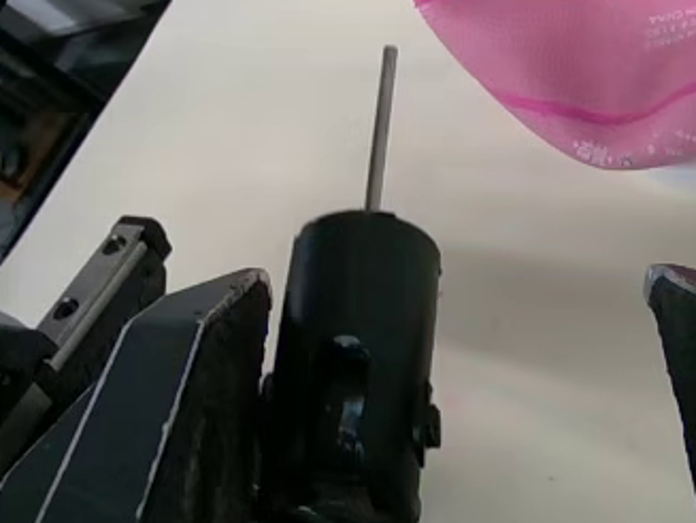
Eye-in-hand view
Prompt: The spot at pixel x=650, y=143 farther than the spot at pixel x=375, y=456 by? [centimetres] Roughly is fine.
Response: 18

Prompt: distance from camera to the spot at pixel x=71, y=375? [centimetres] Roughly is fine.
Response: 19

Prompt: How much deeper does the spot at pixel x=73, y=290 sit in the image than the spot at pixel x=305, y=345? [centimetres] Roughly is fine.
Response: 10

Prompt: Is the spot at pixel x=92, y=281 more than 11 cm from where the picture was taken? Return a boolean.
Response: True

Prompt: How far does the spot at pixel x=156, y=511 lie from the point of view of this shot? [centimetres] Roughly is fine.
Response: 6

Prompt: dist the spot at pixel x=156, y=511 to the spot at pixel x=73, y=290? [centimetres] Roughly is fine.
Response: 15

